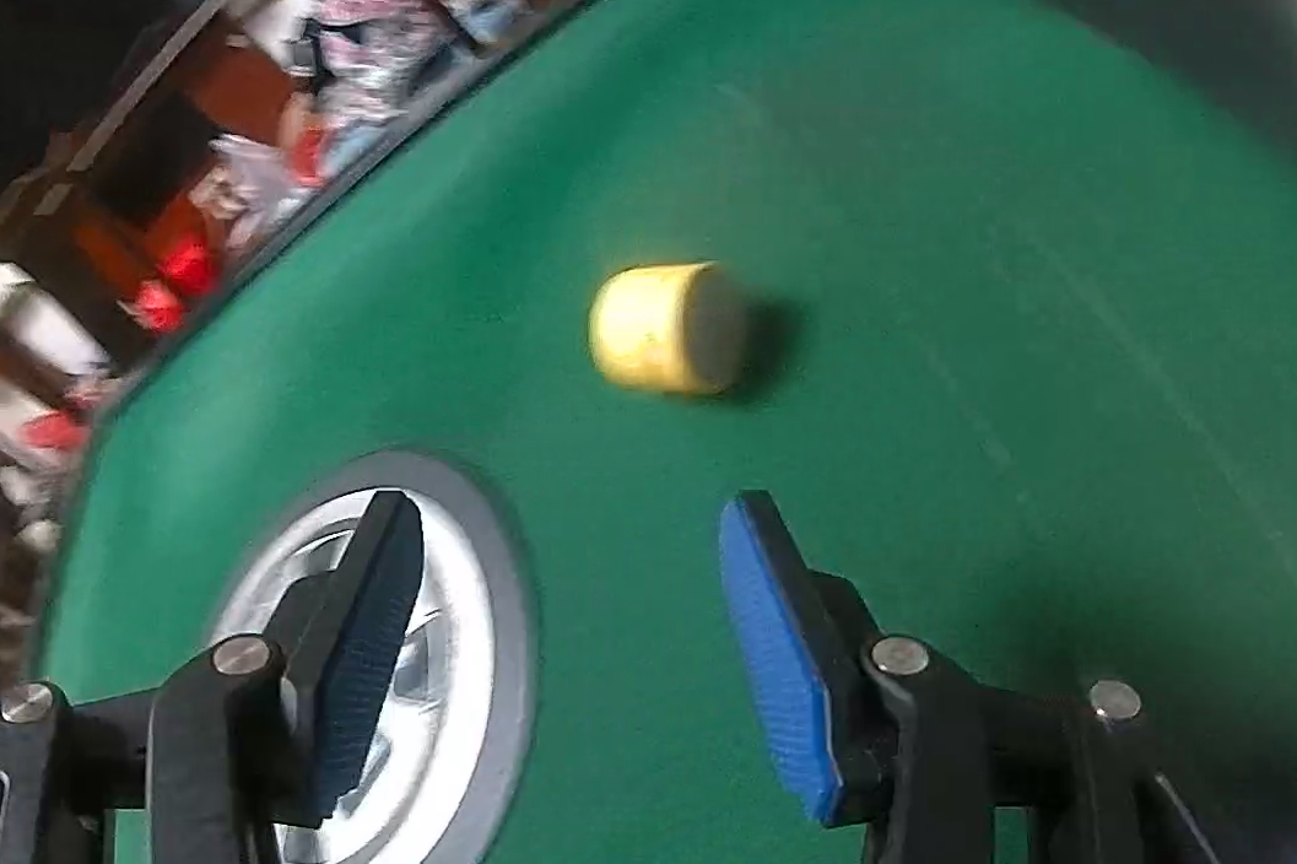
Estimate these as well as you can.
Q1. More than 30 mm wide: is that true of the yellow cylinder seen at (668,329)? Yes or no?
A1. Yes.

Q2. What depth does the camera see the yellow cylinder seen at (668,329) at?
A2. About 21.6 cm from the camera.

